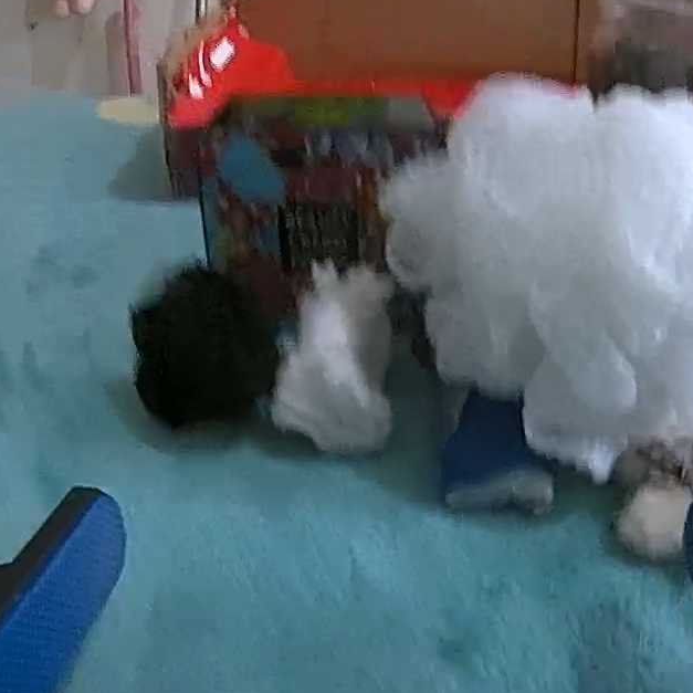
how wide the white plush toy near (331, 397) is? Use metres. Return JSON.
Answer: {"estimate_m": 0.026}
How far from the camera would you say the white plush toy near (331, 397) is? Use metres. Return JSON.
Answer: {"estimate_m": 0.153}
